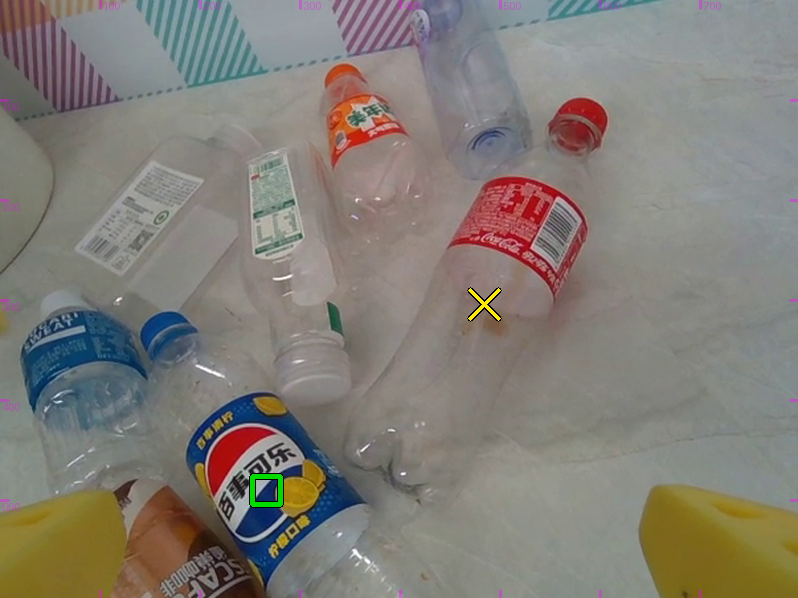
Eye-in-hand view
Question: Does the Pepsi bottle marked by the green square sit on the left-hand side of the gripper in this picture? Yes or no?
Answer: Yes.

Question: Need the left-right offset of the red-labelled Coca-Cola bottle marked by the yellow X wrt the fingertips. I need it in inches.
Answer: Right 2.0 inches.

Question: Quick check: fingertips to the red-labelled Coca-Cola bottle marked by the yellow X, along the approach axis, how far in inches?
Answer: 5.9 inches.

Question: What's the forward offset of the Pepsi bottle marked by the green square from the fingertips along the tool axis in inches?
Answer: 3.9 inches.

